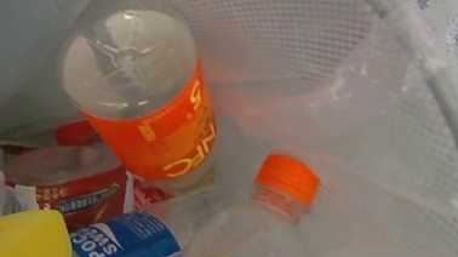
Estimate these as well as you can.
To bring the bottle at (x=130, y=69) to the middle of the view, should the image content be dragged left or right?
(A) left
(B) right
B
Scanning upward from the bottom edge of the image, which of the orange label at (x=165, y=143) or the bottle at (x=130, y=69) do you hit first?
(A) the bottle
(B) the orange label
B
